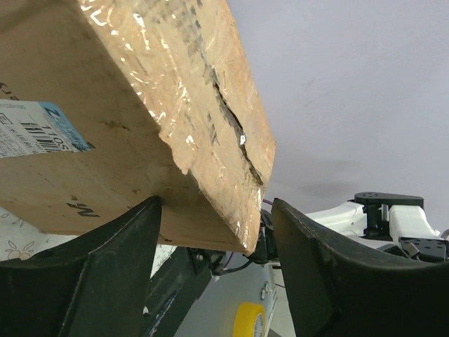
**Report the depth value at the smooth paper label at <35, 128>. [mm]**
118 mm, roughly.

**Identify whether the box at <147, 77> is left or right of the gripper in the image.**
The box at <147, 77>? left.

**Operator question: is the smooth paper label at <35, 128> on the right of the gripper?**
No

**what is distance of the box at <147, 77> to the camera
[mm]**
It's roughly 94 mm from the lens.

